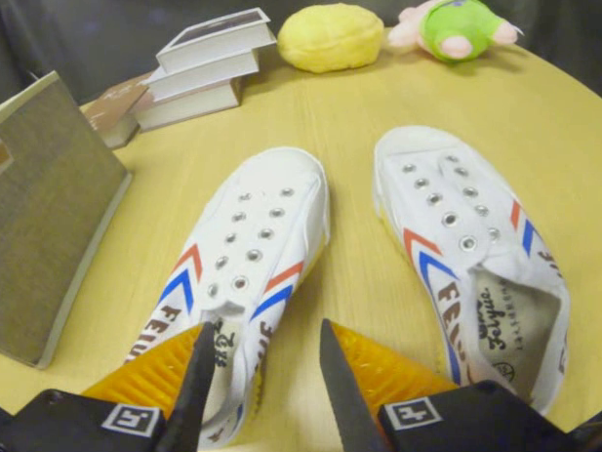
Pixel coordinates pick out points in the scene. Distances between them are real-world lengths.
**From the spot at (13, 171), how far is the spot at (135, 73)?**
About 85.9cm, straight-line.

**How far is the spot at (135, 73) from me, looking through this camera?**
81.9cm from the camera.

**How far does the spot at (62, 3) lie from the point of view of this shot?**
54.3cm or so.

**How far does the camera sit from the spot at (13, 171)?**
Looks like 18.8cm.

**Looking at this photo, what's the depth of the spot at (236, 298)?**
Around 16.3cm.

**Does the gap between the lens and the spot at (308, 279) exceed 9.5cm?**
Yes.

